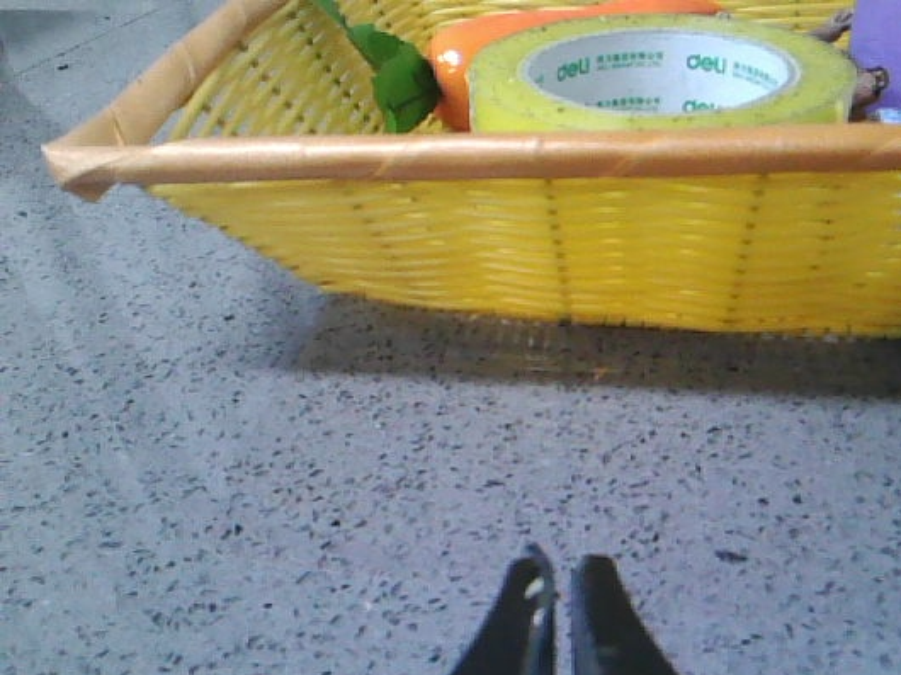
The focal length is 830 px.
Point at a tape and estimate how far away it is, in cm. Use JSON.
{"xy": [636, 72], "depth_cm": 28.4}
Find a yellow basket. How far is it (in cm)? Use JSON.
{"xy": [874, 230], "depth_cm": 18.2}
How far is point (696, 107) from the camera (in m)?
0.282
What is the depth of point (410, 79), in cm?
31.5
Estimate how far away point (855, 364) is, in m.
0.223
